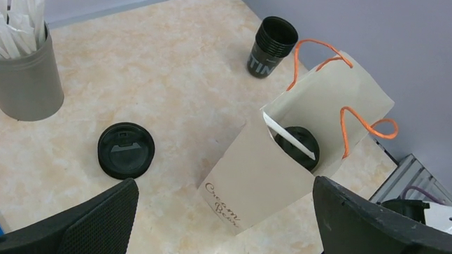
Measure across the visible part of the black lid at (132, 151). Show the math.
Physical size ≈ 9.0 cm
Opposite edges: (98, 151), (154, 151)
Size in pixels = 154 - 98 = 56 px
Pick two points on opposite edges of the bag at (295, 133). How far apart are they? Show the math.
Physical size ≈ 33.7 cm
Opposite edges: (211, 206), (367, 72)
Size in pixels = sqrt((367 - 211)^2 + (206 - 72)^2) = 206 px
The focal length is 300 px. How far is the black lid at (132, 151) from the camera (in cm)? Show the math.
Depth = focal length * physical size / size in pixels = 300 * 9.0 / 56 = 48.2 cm
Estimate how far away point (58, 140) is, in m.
0.532
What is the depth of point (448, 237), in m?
0.076
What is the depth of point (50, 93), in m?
0.512
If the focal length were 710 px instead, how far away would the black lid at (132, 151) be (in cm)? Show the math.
Depth = focal length * physical size / size in pixels = 710 * 9.0 / 56 = 114.1 cm
